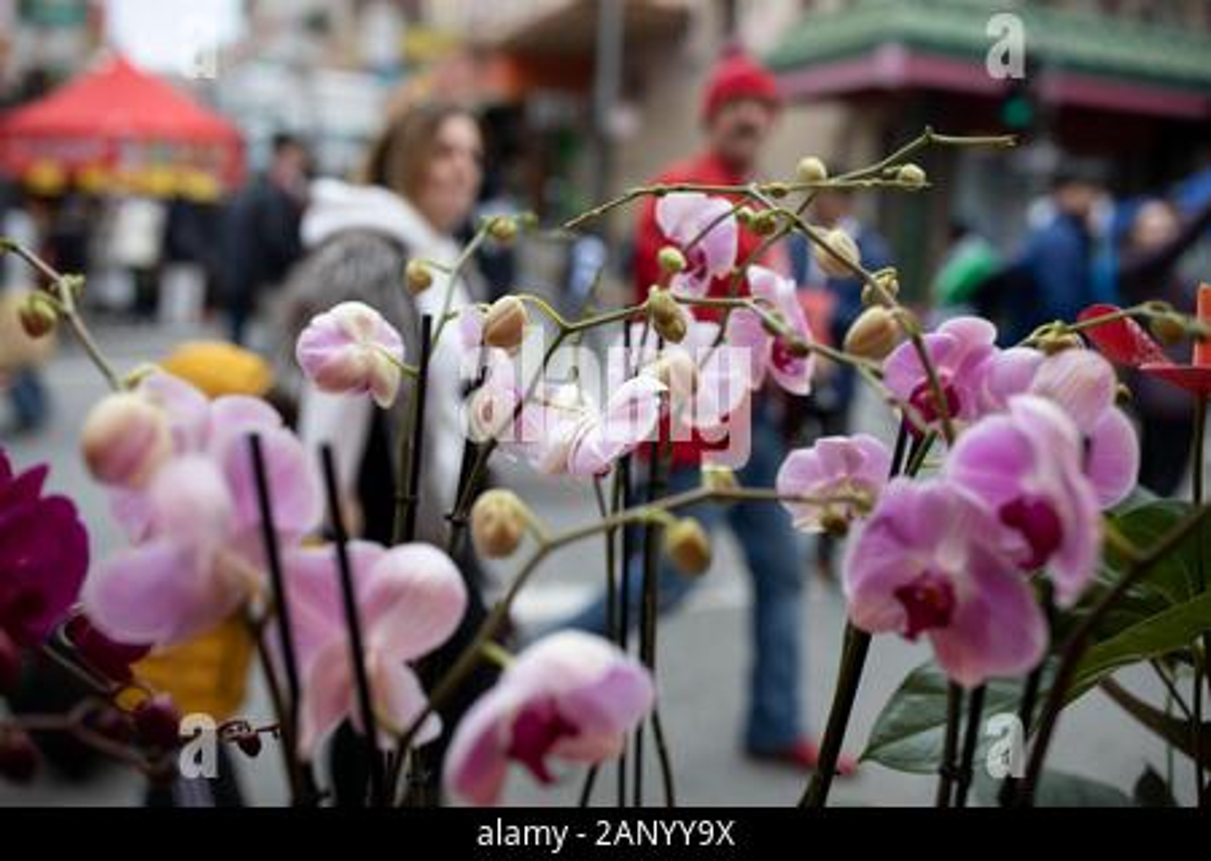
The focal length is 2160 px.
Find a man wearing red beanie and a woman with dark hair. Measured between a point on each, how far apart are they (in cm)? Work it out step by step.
Man wearing red beanie: pixel (749, 520), depth ≈ 475.1 cm
Woman with dark hair: pixel (370, 273), depth ≈ 379.4 cm
Gap across the image ≈ 87.0 cm
Depth gap = 475.1 - 379.4 = 95.7 cm
Total distance = √(gap across the image² + depth gap²) = √(87.0² + 95.7²) = 129.3 cm
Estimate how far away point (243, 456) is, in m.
1.85
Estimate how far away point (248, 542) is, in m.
1.85
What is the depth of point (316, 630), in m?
1.87
